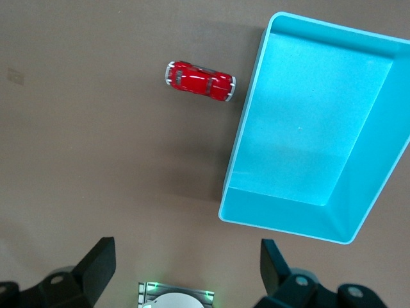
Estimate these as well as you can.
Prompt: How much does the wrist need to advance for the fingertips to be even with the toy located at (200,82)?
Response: 256 mm

